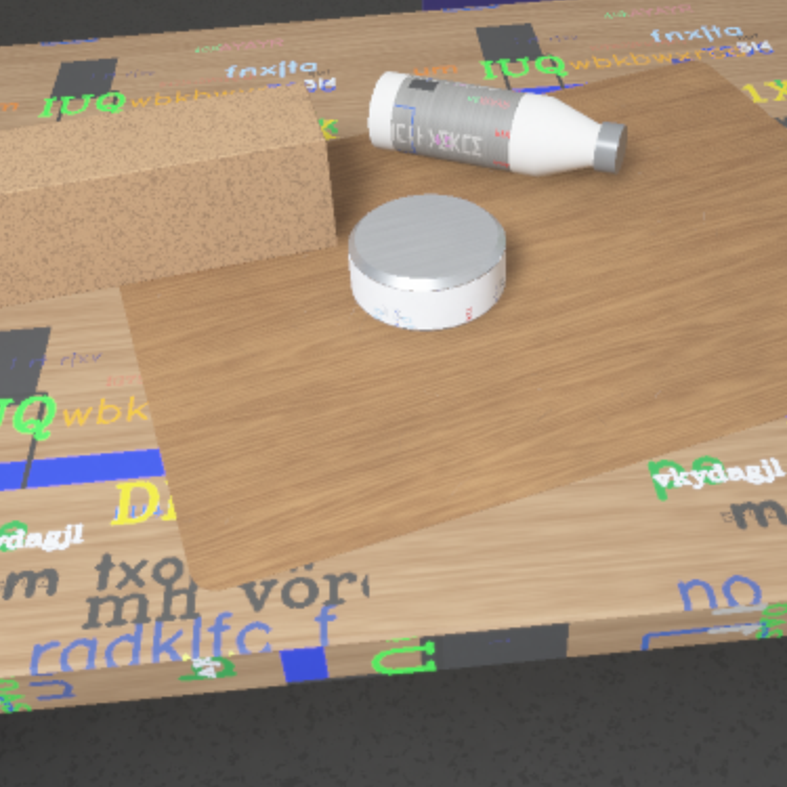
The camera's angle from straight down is 46 deg.
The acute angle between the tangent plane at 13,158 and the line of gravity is 90 deg.
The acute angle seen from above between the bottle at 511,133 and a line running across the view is 23 deg.
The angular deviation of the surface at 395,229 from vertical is 90 deg.
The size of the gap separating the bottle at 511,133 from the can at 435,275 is 2.5 in.
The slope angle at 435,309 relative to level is 90 deg.
